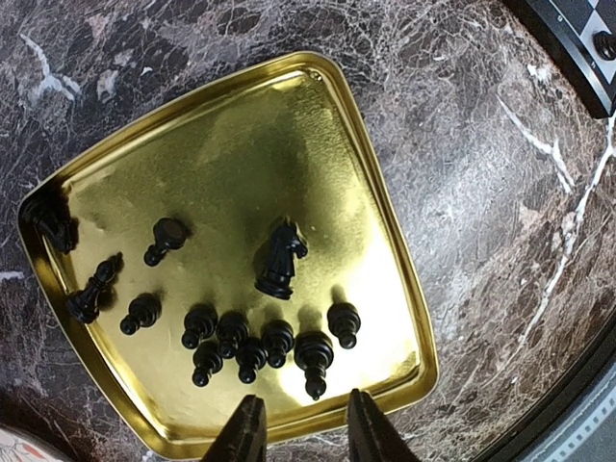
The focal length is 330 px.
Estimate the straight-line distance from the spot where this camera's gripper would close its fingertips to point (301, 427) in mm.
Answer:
86

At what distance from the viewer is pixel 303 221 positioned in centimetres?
14.5

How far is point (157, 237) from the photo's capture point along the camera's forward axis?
0.431 feet

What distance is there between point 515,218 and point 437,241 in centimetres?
4.8

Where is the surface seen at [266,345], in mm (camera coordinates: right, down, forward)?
(-16, 53, 149)

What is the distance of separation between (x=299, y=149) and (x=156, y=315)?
4.11 inches

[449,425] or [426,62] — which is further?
[449,425]

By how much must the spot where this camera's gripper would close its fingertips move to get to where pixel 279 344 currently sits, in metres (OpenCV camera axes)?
(-0.012, -0.002, 0.055)

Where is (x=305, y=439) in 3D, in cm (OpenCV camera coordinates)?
(0.4, 12.5, 17.2)

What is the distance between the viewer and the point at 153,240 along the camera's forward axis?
146mm

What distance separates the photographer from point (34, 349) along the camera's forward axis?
0.16 metres

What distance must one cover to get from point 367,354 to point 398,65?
0.457 feet

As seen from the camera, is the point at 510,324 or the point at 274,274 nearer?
the point at 274,274

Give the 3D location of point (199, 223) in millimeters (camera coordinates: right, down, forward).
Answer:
(-45, -4, 144)

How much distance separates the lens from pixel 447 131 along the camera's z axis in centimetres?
13.7

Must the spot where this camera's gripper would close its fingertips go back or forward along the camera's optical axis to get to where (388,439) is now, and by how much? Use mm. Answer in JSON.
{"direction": "back", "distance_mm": 29}

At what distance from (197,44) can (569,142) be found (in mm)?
200

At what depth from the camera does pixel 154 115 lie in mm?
122

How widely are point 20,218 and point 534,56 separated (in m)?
0.28

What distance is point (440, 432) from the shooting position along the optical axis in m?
0.17

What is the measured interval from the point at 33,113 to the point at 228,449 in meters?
0.19

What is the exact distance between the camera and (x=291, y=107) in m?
0.13

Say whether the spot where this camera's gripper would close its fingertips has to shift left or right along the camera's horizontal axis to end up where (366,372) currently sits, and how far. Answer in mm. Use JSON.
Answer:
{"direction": "right", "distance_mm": 32}

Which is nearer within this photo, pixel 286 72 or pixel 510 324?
pixel 286 72

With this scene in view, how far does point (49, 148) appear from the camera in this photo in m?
0.14
